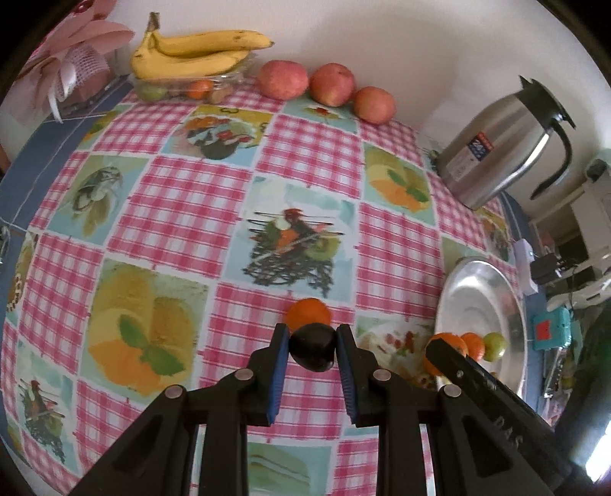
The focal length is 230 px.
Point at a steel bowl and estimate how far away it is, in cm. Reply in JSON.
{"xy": [478, 302], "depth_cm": 26.6}
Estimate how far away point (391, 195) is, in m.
0.277
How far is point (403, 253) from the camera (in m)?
0.252
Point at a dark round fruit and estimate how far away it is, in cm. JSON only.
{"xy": [312, 342], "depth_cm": 11.2}
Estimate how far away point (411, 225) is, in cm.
27.1
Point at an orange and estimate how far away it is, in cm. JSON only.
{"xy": [308, 310], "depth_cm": 17.1}
